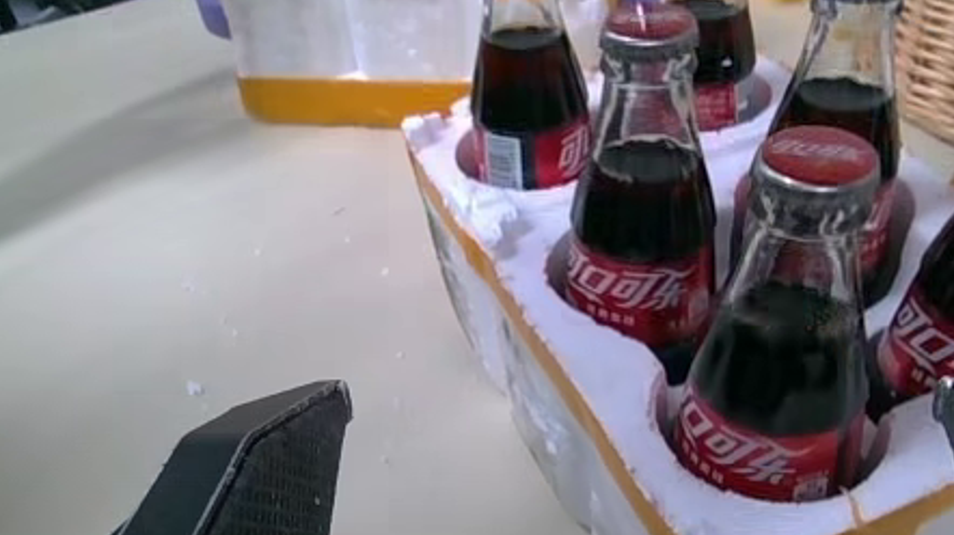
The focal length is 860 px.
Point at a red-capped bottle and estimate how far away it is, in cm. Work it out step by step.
Location: (529, 102)
Opposite edges: (480, 52), (573, 52)
Size in pixels = 573 - 480 = 93 px
Real size ~ 3.6 cm
Depth = focal length * real size / size in pixels = 860 * 3.6 / 93 = 33.3 cm
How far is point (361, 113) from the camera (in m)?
0.553
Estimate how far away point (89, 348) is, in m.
0.428
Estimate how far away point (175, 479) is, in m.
0.072
